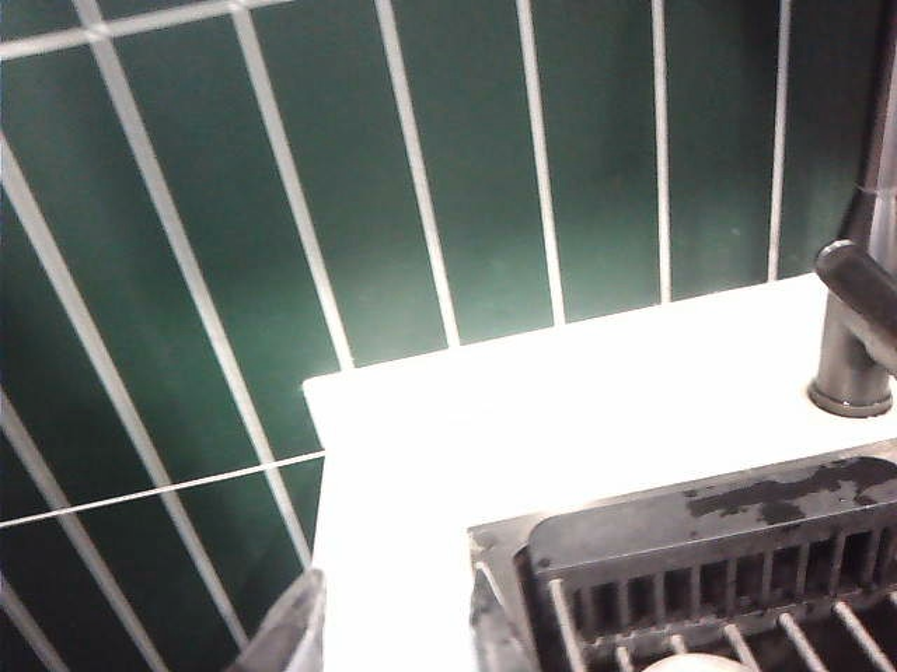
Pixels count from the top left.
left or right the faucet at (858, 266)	right
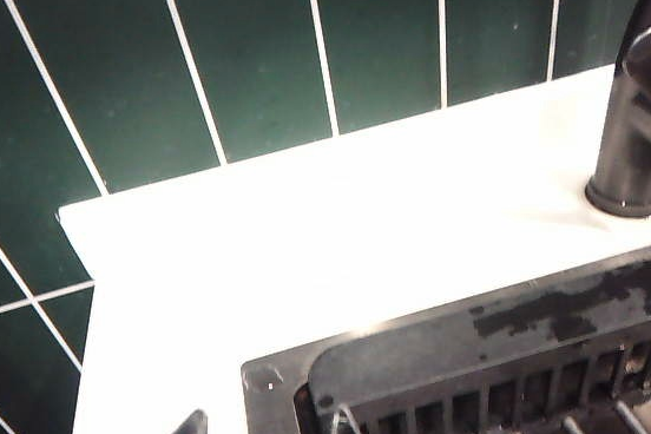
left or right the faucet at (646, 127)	right
